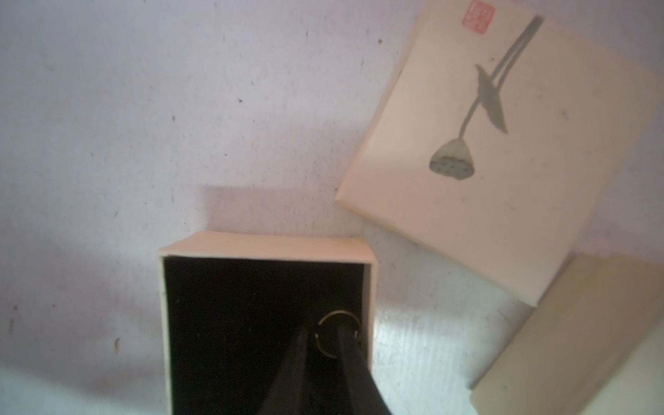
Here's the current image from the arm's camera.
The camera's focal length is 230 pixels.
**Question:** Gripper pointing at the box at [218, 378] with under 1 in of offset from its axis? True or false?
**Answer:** False.

